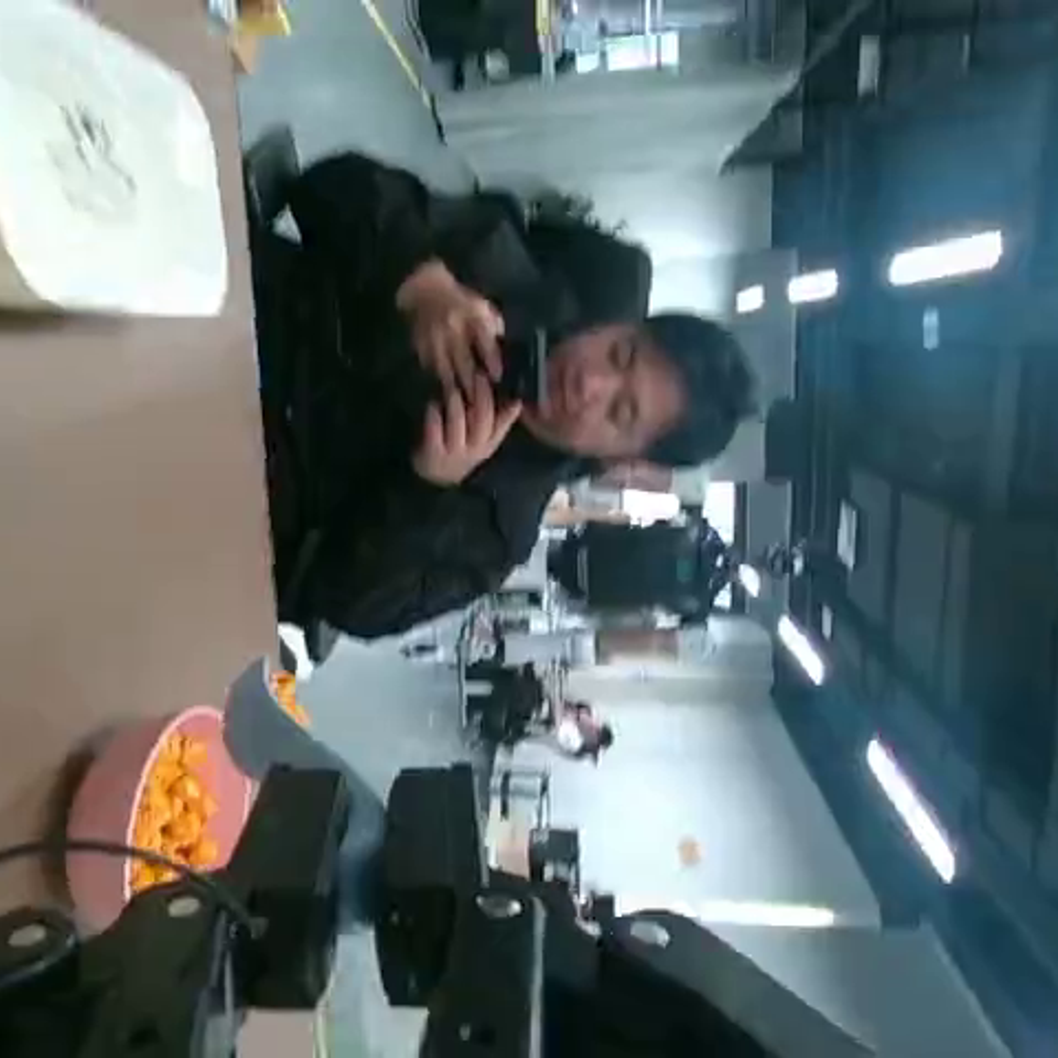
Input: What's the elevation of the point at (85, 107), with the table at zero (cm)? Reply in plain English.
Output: It's 6.5 centimeters up.
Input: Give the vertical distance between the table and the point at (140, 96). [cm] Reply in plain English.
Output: It's 6.7 centimeters up.
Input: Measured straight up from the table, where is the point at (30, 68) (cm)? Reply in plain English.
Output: Its height is 6.4 centimeters.
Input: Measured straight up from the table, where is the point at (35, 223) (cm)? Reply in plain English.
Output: Its height is 6.4 centimeters.
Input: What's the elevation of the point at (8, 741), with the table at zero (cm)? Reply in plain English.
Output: It's 0.0 centimeters up.
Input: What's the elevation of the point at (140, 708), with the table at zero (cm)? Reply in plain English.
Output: Its height is 0.0 centimeters.
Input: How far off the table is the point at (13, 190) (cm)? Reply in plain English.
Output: It's 6.4 centimeters up.
